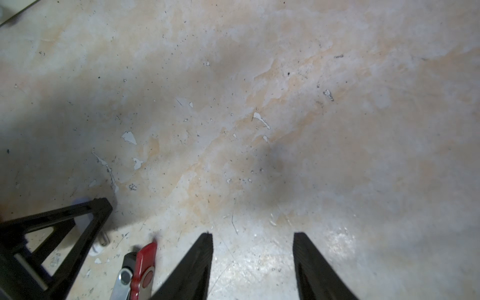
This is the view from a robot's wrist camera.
**Question:** What's the depth to the red flash drive at x=145, y=267? Answer in inches.
**Answer:** 6.1 in

**Question:** vertical offset, wrist-cam image, gripper line to the red flash drive at x=145, y=267
Answer in inches.
**Answer:** down by 2.9 in

**Question:** In which direction and by how much should the end effector translate sideways to align with the red flash drive at x=145, y=267? Answer in inches.
**Answer:** left by 3.6 in

